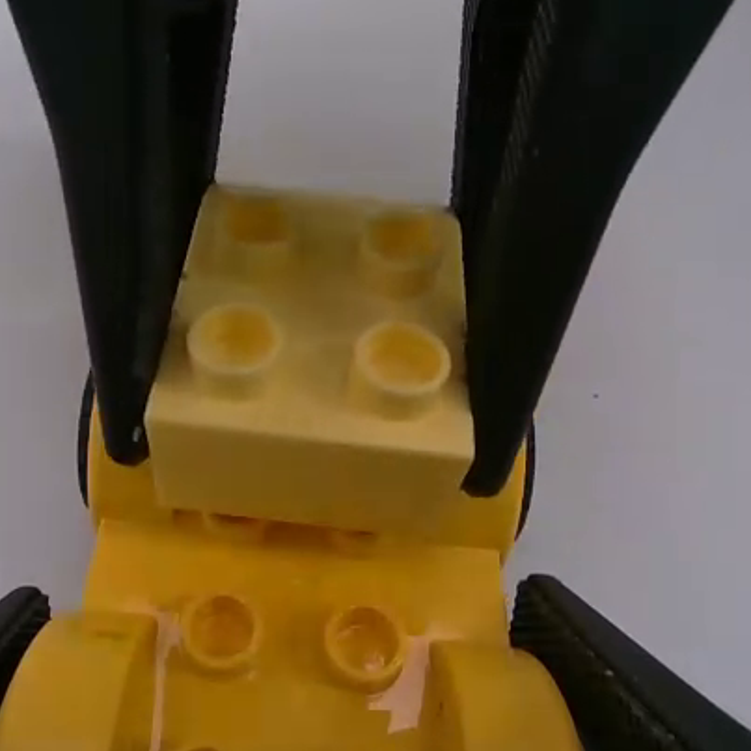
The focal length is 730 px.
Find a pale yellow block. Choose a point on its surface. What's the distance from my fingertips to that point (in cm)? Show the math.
Where the fingertips would meet: pixel (280, 623), depth ≈ 9.5 cm
Pale yellow block: pixel (308, 355), depth ≈ 7.5 cm
Ahead = object depth - fingertip depth = 7.5 - 9.5 = -2.0 cm
Right of the fingertips ≈ 0.3 cm
Down from the fingertips ≈ -3.5 cm
Total distance = √(ahead² + right² + down²) = √((-2.0)² + 0.3² + (-3.5)²) = 4.0 cm
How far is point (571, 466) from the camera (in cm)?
12.4
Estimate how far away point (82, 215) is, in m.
0.067
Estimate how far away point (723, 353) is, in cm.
14.1
